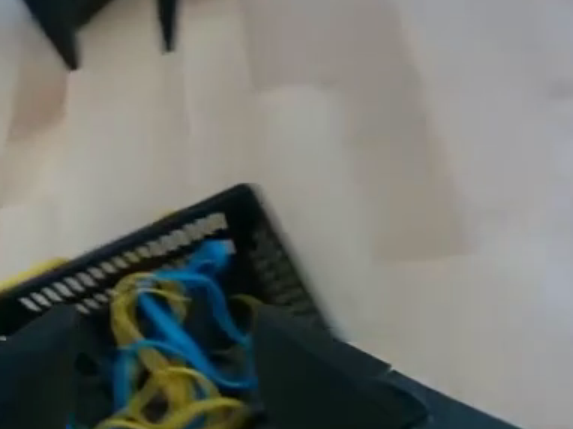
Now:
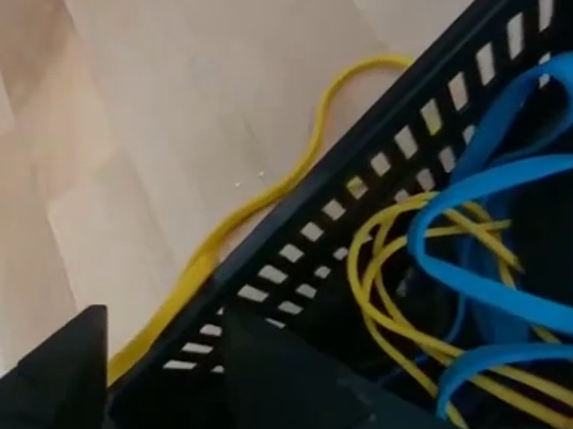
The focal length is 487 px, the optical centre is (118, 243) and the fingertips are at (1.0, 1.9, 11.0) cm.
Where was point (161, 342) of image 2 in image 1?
[21, 286]
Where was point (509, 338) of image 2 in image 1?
[164, 343]
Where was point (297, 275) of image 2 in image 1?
[99, 286]
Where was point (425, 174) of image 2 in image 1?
[166, 265]
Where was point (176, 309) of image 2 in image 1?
[35, 274]
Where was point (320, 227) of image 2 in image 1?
[113, 267]
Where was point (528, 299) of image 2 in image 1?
[175, 328]
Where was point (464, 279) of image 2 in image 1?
[157, 313]
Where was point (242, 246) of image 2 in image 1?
[76, 259]
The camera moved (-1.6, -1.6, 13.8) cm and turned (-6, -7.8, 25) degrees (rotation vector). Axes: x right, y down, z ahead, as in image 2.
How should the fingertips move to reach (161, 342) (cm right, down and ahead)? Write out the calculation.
In image 1: (21, 286)
Lens distortion: small
Without the rotation = (21, 286) rotated by (6, 7.8, -25) degrees = (103, 258)
Disparity in y = 258 − 342 = -84 px
Pixels from centre = 258 − 243 = 15 px
Depth = (focal length × move down − pixels from centre × move ahead) ÷ disparity = (487 × (-1.6) − 15 × 13.8) ÷ (-84) = (-779.2 − 207) ÷ (-84) = -986.2 ÷ (-84) = 11.7 cm
Right of the camera = (x − centre x) × depth ÷ focal length = (161 − 118) × 11.7 ÷ 487 = 1.0 cm
Down from the camera = (y − centre y) × depth ÷ focal length = (342 − 243) × 11.7 ÷ 487 = 2.4 cm
Offset = (right, down, depth) − fingertips = (1.0, 2.4, 11.7) − (1.0, 1.9, 11.0) = (0.0, 0.5, 0.7) cm
If I closed now, would that point be between the fingertips? maybe
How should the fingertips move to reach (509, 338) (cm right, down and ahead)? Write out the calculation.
In image 1: (164, 343)
Lens distortion: small
Without the rotation = (164, 343) rotated by (6, 7.8, -25) degrees = (257, 251)
Disparity in x = 257 − 509 = -252 px
Pixels from centre = 257 − 118 = 139 px
Depth = (focal length × move right − pixels from centre × move ahead) ÷ disparity = (487 × (-1.6) − 139 × 13.8) ÷ (-252) = (-779.2 − 1918.2) ÷ (-252) = -2697.4 ÷ (-252) = 10.7 cm
Right of the camera = (x − centre x) × depth ÷ focal length = (509 − 118) × 10.7 ÷ 487 = 8.6 cm
Down from the camera = (y − centre y) × depth ÷ focal length = (338 − 243) × 10.7 ÷ 487 = 2.1 cm
Offset = (right, down, depth) − fingertips = (8.6, 2.1, 10.7) − (1.0, 1.9, 11.0) = (7.6, 0.2, -0.3) cm
If I closed now, would that point be between the fingertips? no
